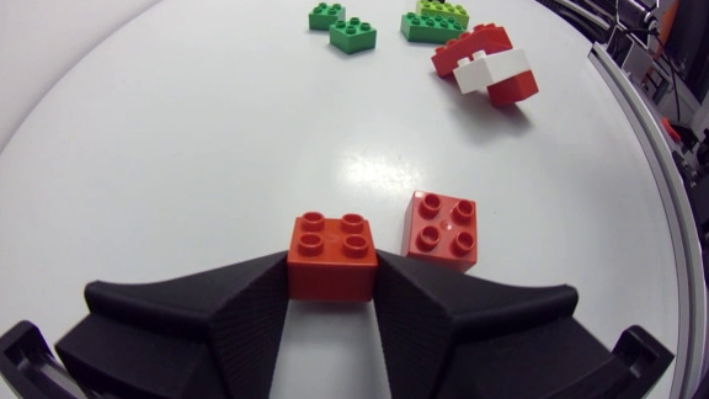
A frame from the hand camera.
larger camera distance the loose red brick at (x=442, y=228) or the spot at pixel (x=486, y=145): the spot at pixel (x=486, y=145)
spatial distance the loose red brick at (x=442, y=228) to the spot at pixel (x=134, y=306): 11.3 cm
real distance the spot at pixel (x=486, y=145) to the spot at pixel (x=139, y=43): 43.4 cm
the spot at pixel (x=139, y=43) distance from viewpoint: 25.7 cm
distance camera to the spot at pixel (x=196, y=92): 19.0 cm
